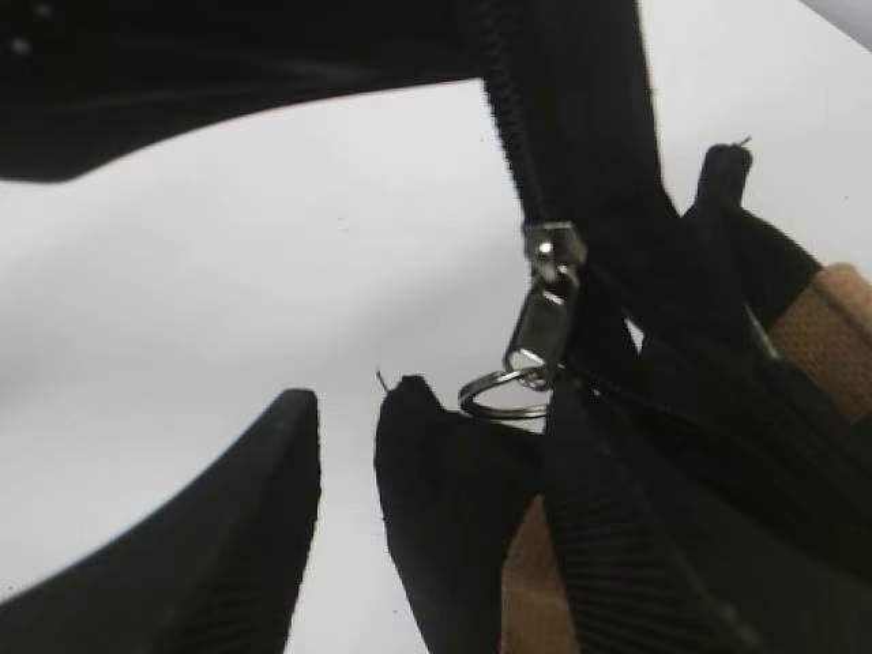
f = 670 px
Is the zip track @ (x=511, y=123) less than 3 centimetres from the gripper's fingertips? Write 1 for yes and 0 for no.
=> 0
